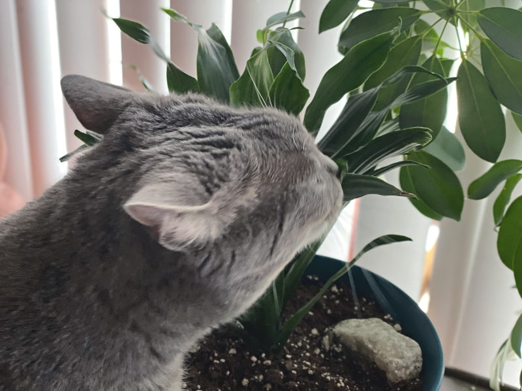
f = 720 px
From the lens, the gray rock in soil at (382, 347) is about 53 centimetres away.
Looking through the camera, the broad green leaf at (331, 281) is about 53 centimetres away.
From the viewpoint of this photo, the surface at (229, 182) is 40 centimetres away.
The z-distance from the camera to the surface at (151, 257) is 41 centimetres.
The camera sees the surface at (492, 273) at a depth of 65 centimetres.
